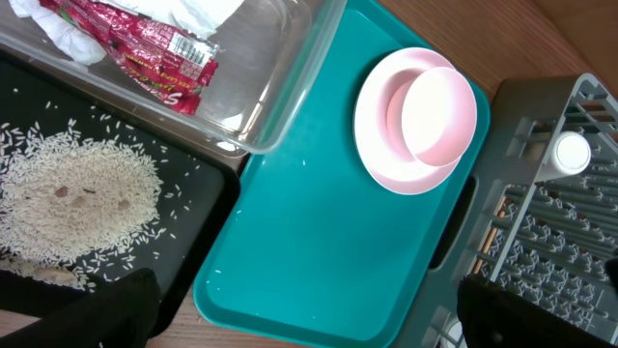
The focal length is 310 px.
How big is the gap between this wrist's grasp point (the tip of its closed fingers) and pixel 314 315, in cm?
35.0

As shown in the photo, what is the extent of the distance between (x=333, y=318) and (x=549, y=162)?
352 millimetres

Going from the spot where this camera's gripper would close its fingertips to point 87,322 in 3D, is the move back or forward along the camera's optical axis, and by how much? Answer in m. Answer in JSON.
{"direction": "back", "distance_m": 0.030}

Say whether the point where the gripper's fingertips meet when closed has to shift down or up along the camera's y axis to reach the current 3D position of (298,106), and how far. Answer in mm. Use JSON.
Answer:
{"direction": "up", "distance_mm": 89}

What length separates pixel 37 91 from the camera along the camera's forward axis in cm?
27.0

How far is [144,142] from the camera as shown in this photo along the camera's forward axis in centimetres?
30.8

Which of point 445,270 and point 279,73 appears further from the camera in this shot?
point 445,270

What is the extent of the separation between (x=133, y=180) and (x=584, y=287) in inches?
30.96

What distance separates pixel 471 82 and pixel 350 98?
7.61 inches

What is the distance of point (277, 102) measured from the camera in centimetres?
33.4

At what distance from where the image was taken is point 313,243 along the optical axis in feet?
1.294

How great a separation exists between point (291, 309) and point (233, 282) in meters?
0.086

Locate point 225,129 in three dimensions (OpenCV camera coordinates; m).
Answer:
(-0.090, -0.048, 0.330)

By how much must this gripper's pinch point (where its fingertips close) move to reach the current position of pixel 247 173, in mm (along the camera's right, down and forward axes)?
(-69, -35, 250)

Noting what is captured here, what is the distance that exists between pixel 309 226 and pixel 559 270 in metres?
0.521

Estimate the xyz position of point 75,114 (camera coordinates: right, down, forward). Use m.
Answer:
(-0.214, -0.055, 0.283)

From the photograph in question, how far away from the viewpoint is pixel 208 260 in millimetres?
340

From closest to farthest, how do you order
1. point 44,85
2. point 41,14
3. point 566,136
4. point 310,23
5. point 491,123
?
1. point 41,14
2. point 44,85
3. point 310,23
4. point 566,136
5. point 491,123

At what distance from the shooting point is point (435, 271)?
0.449m

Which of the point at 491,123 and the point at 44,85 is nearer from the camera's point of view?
the point at 44,85

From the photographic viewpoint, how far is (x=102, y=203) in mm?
300

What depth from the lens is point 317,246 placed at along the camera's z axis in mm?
397

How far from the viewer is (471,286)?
0.089 m

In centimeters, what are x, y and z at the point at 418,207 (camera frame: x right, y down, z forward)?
(15.5, 4.7, 45.1)

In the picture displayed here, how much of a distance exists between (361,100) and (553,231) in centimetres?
46.7

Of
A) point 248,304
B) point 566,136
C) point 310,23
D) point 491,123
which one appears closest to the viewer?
point 310,23

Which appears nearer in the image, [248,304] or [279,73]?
[279,73]
